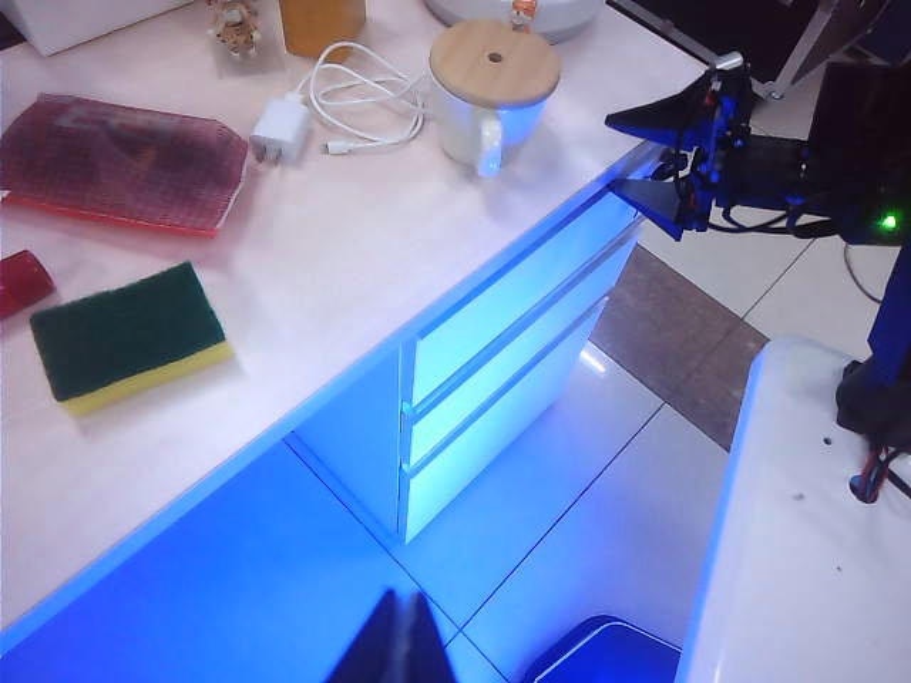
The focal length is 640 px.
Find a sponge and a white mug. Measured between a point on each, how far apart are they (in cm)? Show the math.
Sponge: at (128, 336), depth ≈ 40.8 cm
White mug: at (488, 88), depth ≈ 49.3 cm
Offset in the image plane ≈ 29.7 cm
Depth offset = 49.3 - 40.8 = 8.5 cm
Distance = √(offset in the image plane² + depth offset²) = √(29.7² + 8.5²) = 30.9 cm
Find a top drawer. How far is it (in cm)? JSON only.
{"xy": [520, 306], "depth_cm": 66.5}
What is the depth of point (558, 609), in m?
1.150
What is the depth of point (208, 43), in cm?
60.9
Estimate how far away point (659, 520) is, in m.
1.258
